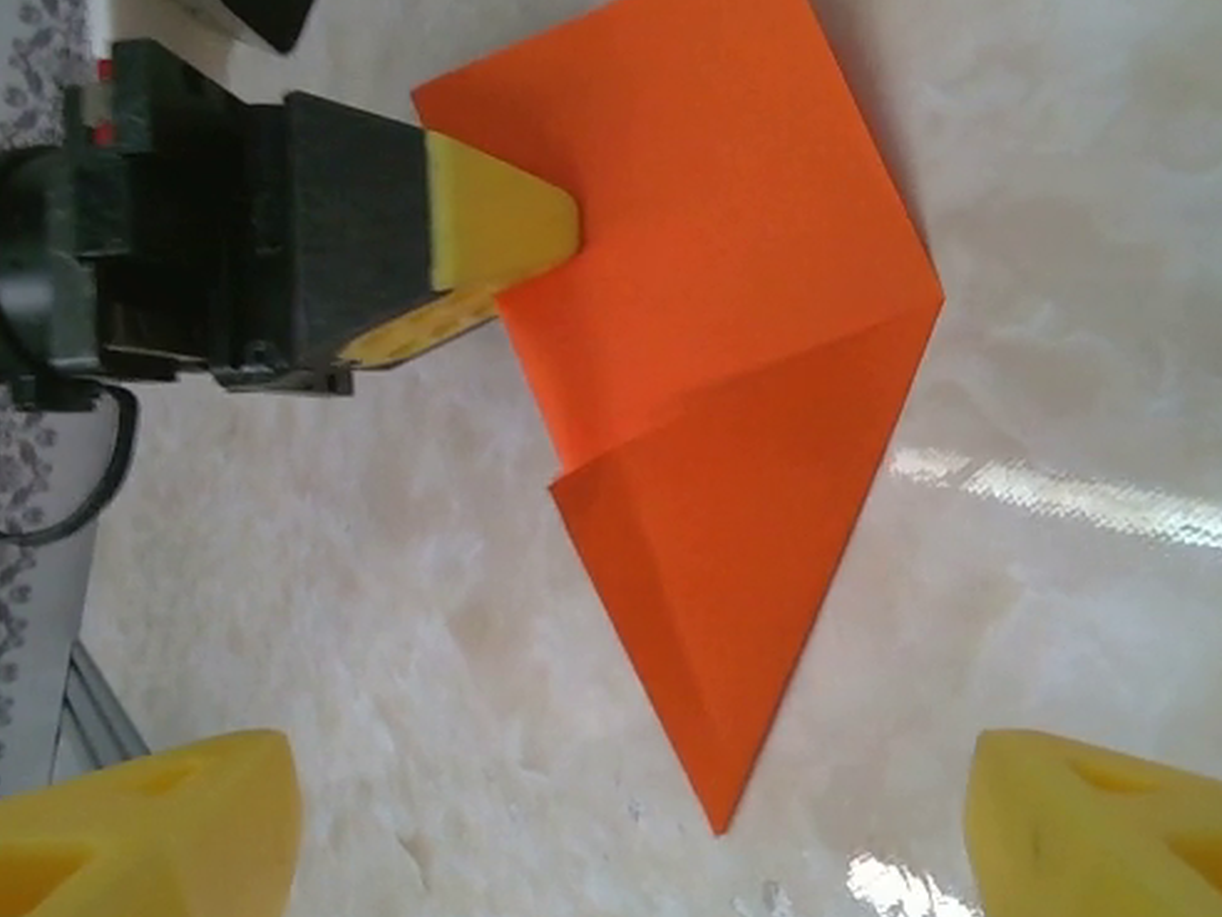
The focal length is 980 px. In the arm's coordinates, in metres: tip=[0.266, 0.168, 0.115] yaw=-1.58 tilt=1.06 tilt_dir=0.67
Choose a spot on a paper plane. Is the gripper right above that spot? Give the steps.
Paper plane: pixel (726, 374)
Where the gripper would land: (1107, 743)
Error right in the picture ≈ -0.062 m
Error up in the picture ≈ 0.075 m
Picture right, in the arm's axes = (cos(yaw), sin(yaw)) = (cos(-1.58), sin(-1.58)) = (-0.009, -1.000)
Picture up, in the arm's axes = (-sin(yaw), cos(yaw)) = (1.000, -0.009)
Move = error right × picture right + error up × picture up = -0.062 × (-0.009, -1.000) + 0.075 × (1.000, -0.009) = (0.076, 0.061) m
Goal = tip + move = (0.266, 0.168) + (0.076, 0.061) = (0.342, 0.229) m
Length of the move = √(0.076² + 0.061²) = 0.097 m
Lined up (within 0.02 m)? 0.097 ≥ 0.02, so no
